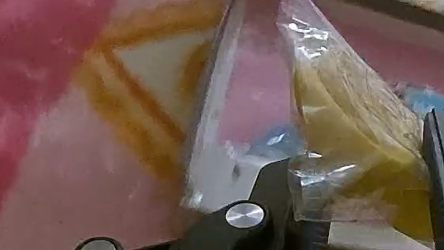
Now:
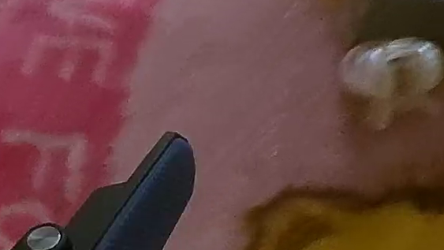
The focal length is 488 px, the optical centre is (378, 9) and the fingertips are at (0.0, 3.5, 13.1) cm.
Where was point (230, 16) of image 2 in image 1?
[83, 186]
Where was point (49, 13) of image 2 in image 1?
out of view
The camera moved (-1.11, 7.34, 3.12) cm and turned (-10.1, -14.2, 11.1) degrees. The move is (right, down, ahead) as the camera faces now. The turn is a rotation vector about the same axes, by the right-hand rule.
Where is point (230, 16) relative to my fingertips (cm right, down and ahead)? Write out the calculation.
Same point in image 1: (83, 186)
Lens distortion: too large to triangulate
Depth ≈ 23.2 cm
Right of the camera ≈ -7.3 cm
Down from the camera ≈ 0.4 cm
Offset = (right, down, depth) - fingertips = (-7.3, 0.4, 23.2) - (0.0, 3.5, 13.1) = (-7.3, -3.1, 10.1) cm
Between the fingers? no
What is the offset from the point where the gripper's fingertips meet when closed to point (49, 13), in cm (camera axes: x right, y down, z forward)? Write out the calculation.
Same point in image 1: out of view, so can't triangulate
Depth ≈ 21.7 cm
Right of the camera ≈ -17.5 cm
Down from the camera ≈ 0.2 cm
Offset = (right, down, depth) - fingertips = (-17.5, 0.2, 21.7) - (0.0, 3.5, 13.1) = (-17.5, -3.3, 8.6) cm
Between the fingers? no
